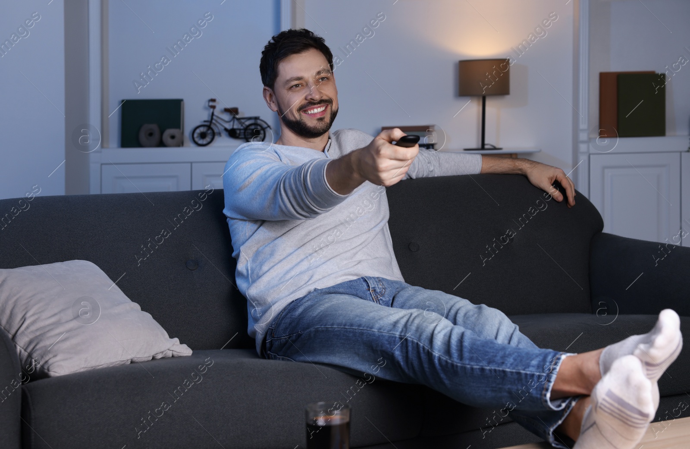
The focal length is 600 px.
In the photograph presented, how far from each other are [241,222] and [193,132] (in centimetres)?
302

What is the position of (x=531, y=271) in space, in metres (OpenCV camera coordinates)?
(0.62, 0.16, 2.00)

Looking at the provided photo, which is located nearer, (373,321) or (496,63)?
(373,321)

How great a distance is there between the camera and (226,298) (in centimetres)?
173

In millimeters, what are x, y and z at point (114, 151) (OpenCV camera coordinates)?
(-1592, -506, 4176)

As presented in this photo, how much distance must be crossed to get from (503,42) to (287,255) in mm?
3553

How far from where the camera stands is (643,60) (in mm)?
4402

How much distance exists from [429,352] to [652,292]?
1.05 m

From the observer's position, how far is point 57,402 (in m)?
1.14

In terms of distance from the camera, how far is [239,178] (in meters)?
1.49

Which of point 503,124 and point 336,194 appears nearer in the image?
point 336,194

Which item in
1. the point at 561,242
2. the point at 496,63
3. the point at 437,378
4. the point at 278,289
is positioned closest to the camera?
the point at 437,378

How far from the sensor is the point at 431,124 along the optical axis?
4.52m

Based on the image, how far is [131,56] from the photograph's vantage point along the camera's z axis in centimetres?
431

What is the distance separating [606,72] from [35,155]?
3860mm

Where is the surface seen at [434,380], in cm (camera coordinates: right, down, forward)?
(17, 30, 114)

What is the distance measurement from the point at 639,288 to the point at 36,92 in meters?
3.23

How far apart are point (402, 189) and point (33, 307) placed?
3.74 feet

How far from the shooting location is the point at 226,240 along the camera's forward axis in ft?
5.91

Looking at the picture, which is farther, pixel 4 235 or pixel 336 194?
pixel 4 235

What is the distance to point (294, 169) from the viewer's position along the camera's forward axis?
130 centimetres

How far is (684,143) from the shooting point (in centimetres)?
435

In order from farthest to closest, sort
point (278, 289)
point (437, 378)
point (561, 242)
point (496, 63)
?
point (496, 63) → point (561, 242) → point (278, 289) → point (437, 378)
